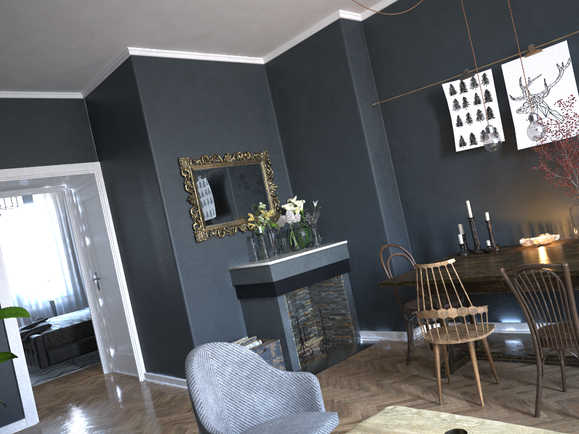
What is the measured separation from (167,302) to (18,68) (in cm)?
234

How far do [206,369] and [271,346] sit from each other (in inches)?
79.7

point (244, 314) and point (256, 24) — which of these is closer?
point (256, 24)

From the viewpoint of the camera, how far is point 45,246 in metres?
8.95

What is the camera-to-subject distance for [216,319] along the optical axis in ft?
14.7

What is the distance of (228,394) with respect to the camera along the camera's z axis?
7.17 ft

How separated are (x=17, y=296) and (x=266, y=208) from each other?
578 cm

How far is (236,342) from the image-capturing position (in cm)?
429

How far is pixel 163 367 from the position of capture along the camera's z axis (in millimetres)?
4797

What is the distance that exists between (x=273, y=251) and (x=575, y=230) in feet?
8.29

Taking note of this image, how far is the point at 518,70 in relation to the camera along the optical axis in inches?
143

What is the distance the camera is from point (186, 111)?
15.0 feet

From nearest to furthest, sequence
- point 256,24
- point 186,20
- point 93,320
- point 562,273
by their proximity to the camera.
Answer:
1. point 562,273
2. point 186,20
3. point 256,24
4. point 93,320

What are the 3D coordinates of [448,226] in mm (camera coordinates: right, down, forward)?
(1384, 16, 4360)

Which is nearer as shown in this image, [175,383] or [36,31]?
[36,31]

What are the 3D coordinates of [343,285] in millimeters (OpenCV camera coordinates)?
(520, 579, 4829)

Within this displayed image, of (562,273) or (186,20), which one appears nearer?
(562,273)

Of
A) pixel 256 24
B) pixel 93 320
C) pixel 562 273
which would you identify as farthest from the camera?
pixel 93 320

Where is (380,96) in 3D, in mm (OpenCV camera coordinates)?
(843, -1195, 4655)

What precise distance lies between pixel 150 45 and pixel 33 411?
3.35 m

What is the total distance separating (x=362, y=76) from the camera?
4.57 meters

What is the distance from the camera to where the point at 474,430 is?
1466mm

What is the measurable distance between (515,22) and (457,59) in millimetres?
500
